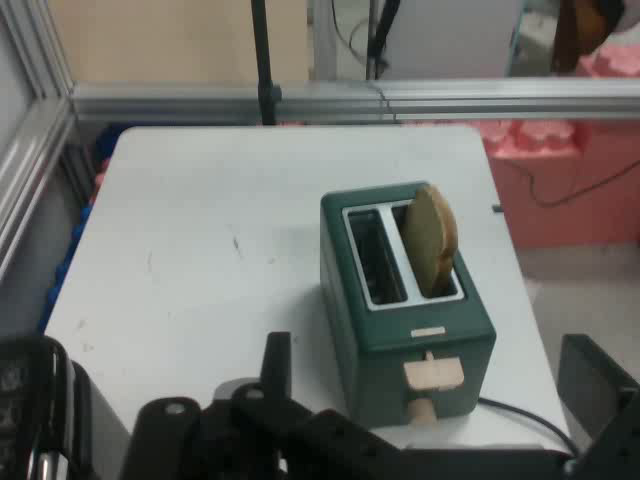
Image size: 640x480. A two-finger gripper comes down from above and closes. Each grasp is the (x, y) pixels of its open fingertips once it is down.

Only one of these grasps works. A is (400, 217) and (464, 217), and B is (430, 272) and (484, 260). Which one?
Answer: A

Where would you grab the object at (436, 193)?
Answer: [[406, 232], [465, 225]]

